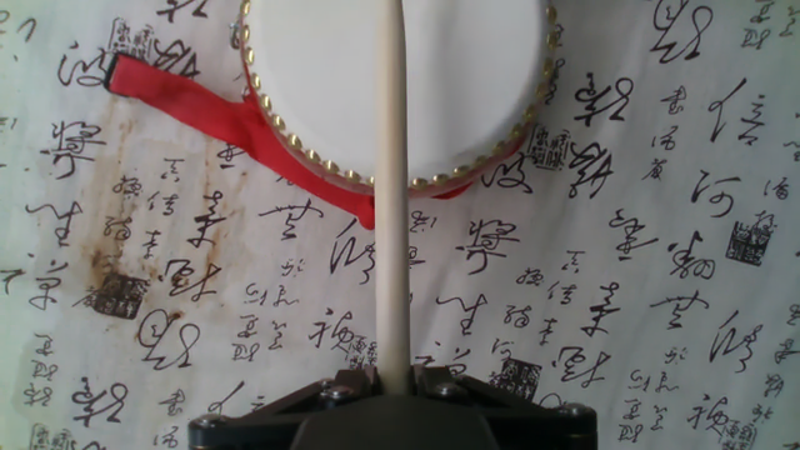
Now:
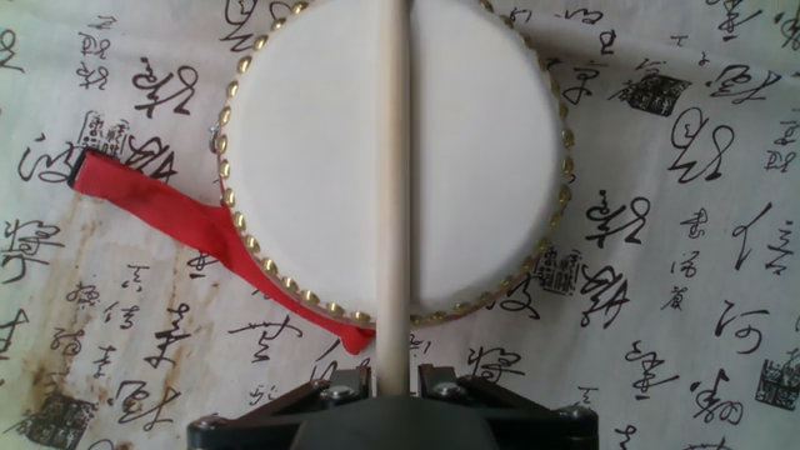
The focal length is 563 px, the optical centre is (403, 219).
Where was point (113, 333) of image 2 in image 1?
[157, 219]
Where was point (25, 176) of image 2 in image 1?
[65, 82]
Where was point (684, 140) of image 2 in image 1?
[665, 22]
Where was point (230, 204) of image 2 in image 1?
[256, 87]
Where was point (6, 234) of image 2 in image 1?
[54, 135]
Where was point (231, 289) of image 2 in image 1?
[258, 177]
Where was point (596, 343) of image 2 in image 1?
[583, 211]
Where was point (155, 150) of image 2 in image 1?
[179, 52]
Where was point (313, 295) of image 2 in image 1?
[333, 164]
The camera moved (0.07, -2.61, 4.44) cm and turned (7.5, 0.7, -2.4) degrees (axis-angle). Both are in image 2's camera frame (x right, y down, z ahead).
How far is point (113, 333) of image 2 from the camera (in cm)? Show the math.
In image 1: (157, 219)
Lens distortion: small
With the camera's turn undone = (157, 219) rotated by (-7.5, -0.7, 2.4) degrees = (146, 283)
Disparity in y = 283 - 333 = -50 px
Pixels from centre = 283 - 219 = 64 px
Depth = (focal length * move down - pixels from centre * move ahead) / disparity = (563 * (-2.61) - 64 * 4.44) / (-50) = (-1469.43 - 284.16) / (-50) = -1753.59 / (-50) = 35.1 cm
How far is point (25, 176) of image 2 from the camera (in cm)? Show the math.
In image 1: (65, 82)
Lens distortion: small
With the camera's turn undone = (65, 82) rotated by (-7.5, -0.7, 2.4) degrees = (68, 144)
Disparity in x = 68 - 25 = 43 px
Pixels from centre = 68 - 403 = -335 px
Depth = (focal length * move right - pixels from centre * move ahead) / disparity = (563 * 0.07 - (-335) * 4.44) / 43 = (39.41 - (-1487.4)) / 43 = 1526.81 / 43 = 35.5 cm
